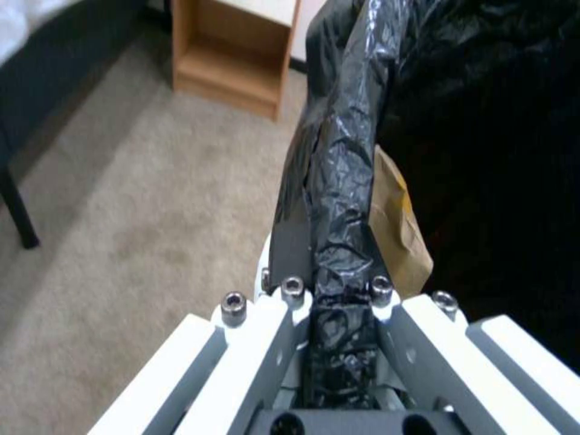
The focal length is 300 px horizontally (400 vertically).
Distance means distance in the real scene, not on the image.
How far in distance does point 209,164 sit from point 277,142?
0.27m

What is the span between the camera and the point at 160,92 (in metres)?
1.01

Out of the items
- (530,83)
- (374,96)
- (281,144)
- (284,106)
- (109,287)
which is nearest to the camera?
(374,96)

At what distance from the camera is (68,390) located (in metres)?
0.49

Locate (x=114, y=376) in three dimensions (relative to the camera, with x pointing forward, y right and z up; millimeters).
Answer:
(524, -319, -217)

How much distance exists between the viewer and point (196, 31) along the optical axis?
117.6 centimetres

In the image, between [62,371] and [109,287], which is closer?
[62,371]

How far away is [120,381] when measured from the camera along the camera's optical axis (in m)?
0.52

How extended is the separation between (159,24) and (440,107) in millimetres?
1375

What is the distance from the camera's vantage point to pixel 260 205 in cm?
85.3

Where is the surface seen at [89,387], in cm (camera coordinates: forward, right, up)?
(50.4, -35.1, -22.4)

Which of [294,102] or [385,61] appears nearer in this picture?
[385,61]

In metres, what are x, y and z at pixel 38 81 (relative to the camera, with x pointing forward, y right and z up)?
(0.511, -0.446, 0.179)

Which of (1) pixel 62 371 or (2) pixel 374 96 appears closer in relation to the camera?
(2) pixel 374 96

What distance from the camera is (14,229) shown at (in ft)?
2.01

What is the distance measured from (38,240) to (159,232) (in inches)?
9.28

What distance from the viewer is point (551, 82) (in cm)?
18.3

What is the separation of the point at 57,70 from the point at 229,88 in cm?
56.2

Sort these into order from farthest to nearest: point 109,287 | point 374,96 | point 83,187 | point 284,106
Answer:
point 284,106 → point 83,187 → point 109,287 → point 374,96

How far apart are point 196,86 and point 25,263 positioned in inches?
25.87

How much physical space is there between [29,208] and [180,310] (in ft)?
1.28

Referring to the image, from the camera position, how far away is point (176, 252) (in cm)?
69.5

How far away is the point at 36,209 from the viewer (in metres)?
0.65
